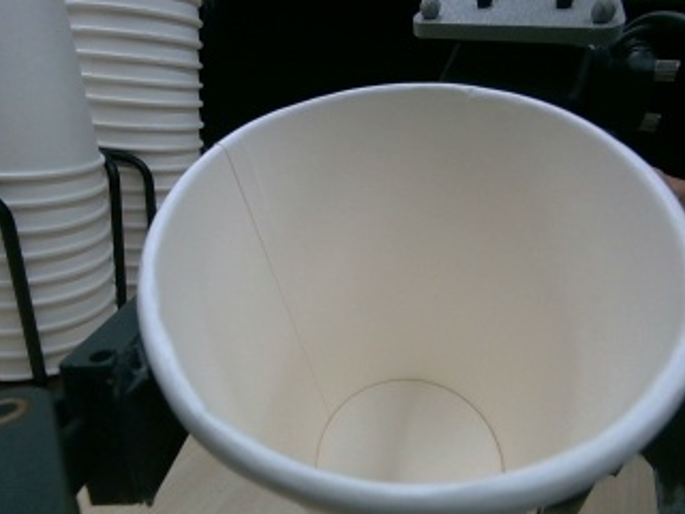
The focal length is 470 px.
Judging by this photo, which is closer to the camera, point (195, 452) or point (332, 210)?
point (332, 210)

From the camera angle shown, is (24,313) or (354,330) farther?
(24,313)

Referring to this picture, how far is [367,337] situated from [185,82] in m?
0.265

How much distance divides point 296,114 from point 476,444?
3.79 inches

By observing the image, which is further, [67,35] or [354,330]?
[67,35]

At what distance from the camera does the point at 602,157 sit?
0.077m

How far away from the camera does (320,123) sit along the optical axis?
99 mm

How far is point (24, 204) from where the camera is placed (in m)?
0.236

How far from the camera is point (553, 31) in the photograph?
0.406 ft

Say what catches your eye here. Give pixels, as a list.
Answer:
- open cup [418, 322]

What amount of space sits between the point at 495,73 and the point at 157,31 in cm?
24.2

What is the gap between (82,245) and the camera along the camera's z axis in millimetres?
266

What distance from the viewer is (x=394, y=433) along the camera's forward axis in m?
0.135

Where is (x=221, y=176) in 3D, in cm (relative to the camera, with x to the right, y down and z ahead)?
(-2.3, -1.5, 8.8)

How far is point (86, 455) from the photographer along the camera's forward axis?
0.222 ft

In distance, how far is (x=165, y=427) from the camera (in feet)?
0.251

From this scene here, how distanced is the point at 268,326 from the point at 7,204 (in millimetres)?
202

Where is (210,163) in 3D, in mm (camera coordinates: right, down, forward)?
(-24, -17, 86)
